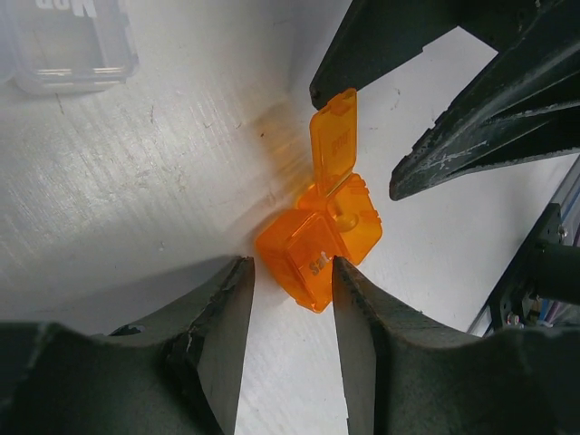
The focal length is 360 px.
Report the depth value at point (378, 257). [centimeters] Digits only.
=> 21.6
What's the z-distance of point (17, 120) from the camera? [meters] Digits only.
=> 0.101
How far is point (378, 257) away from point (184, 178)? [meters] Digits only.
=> 0.130
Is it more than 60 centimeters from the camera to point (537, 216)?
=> No
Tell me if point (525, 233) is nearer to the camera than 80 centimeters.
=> Yes
